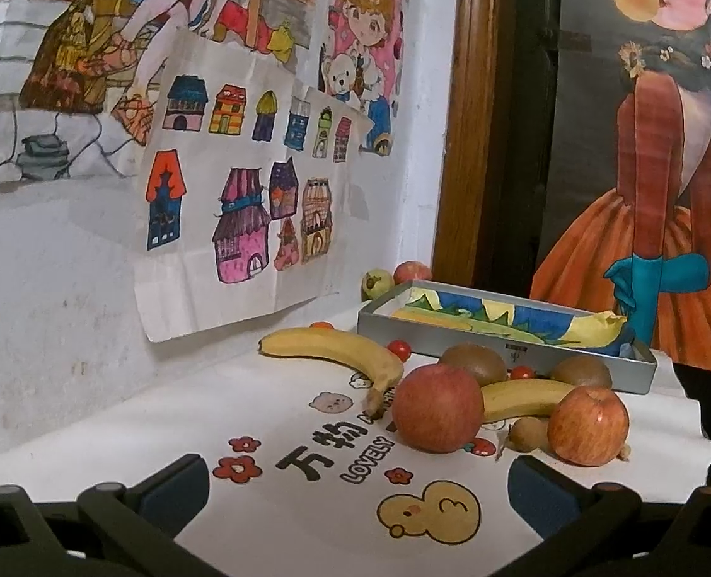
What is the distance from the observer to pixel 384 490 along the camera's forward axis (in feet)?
0.902

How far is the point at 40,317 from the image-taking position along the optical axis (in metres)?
0.267

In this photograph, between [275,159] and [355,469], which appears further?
[275,159]

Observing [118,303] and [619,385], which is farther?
[619,385]

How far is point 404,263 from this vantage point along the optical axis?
2.662ft

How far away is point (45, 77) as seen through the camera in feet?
0.753

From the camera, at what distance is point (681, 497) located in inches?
10.54

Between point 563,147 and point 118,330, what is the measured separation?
931 mm

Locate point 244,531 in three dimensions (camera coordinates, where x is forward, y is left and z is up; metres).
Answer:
(0.222, 0.061, -0.130)

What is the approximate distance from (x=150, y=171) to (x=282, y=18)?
23.3cm

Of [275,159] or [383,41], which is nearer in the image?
[275,159]

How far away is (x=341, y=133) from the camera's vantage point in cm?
59.9

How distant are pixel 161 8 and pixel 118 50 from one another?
0.055 meters

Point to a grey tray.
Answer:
(505, 344)

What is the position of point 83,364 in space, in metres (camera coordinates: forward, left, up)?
(0.304, 0.204, -0.051)

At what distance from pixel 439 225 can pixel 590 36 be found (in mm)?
594

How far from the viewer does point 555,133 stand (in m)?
0.919

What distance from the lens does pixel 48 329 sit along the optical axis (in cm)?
27.4
